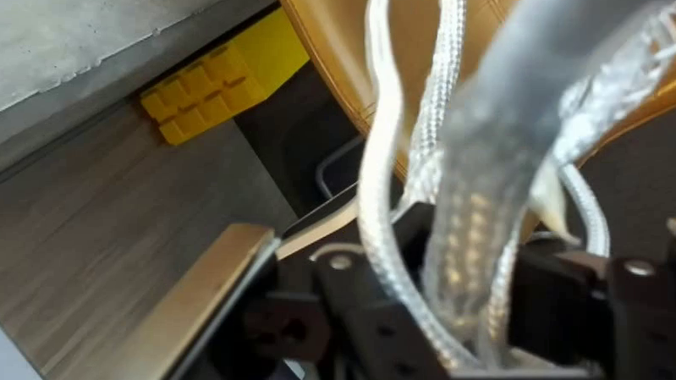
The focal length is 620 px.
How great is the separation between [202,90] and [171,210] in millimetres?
307

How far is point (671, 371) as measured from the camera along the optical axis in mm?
90

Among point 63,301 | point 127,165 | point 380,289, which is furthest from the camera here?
point 127,165

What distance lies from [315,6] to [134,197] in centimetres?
104.6

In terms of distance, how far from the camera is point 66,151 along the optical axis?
4.257 ft

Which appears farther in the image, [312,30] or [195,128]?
[195,128]

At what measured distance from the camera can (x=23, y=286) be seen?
1158mm

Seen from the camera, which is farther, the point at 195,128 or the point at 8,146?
the point at 195,128

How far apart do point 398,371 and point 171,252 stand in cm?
143.3

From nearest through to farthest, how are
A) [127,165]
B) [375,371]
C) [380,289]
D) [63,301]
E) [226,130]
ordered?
[375,371] < [380,289] < [63,301] < [127,165] < [226,130]

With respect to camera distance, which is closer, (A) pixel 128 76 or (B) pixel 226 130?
(A) pixel 128 76

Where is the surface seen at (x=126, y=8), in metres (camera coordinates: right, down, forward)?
(-0.208, -0.178, 0.598)

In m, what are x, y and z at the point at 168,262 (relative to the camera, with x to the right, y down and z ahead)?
(-0.398, 0.170, 1.447)

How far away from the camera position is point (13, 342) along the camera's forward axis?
109.0cm

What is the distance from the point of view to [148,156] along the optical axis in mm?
1467

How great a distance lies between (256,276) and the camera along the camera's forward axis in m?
0.12

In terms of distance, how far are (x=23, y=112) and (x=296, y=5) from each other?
0.23 metres

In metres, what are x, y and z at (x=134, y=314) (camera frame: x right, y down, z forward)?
(-0.444, 0.270, 1.344)

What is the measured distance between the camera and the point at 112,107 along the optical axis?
4.642ft

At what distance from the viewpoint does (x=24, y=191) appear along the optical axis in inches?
47.37

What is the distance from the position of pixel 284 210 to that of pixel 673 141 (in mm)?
1022

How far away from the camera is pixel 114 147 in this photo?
1.40m

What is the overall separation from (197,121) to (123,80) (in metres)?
0.84
